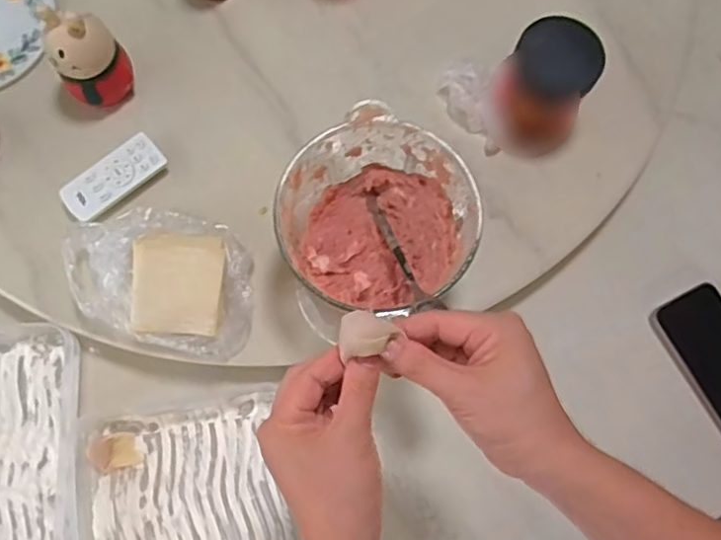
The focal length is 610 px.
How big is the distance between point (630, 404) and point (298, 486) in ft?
1.508

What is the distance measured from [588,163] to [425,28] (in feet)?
0.752

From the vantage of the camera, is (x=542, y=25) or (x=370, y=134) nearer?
(x=370, y=134)

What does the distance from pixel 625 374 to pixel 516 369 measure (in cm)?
37.9

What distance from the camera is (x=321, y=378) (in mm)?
358

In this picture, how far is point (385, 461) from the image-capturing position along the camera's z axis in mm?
608

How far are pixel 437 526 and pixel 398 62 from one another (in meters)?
0.485

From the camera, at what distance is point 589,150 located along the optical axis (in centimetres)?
65.7

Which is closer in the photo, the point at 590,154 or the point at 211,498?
the point at 211,498

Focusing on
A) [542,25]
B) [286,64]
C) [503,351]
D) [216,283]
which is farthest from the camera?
[286,64]

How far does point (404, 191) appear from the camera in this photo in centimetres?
58.6

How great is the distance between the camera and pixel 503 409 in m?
0.329

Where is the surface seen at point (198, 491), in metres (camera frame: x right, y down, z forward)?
(-0.162, 0.221, 0.590)

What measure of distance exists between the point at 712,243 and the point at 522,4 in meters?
0.331

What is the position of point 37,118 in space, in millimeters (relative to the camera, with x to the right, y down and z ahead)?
(-345, -160, 652)

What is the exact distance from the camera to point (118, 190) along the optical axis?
0.617 m

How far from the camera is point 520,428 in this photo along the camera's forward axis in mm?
327

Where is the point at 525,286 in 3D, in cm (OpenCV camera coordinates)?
(16.8, 1.9, 62.3)

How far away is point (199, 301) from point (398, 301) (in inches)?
7.27

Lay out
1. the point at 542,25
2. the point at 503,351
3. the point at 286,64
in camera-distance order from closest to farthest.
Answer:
the point at 503,351 < the point at 542,25 < the point at 286,64

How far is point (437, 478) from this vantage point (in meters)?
0.603

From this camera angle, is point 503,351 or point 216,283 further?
point 216,283

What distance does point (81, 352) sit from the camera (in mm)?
625
